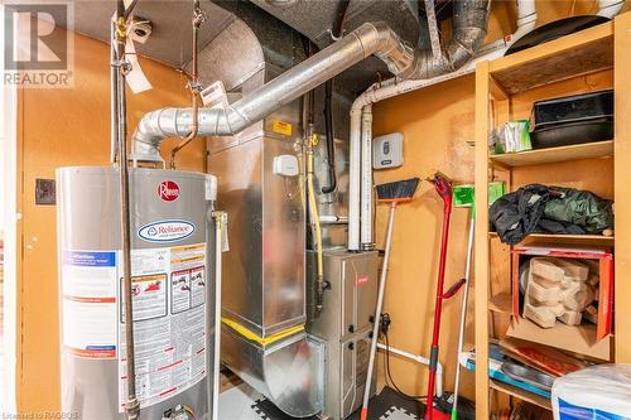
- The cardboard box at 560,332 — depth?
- about 1226 mm
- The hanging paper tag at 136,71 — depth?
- about 1225 mm
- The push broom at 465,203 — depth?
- about 1731 mm
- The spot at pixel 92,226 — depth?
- about 970 mm
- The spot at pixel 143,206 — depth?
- about 990 mm
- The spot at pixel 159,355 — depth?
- about 1004 mm
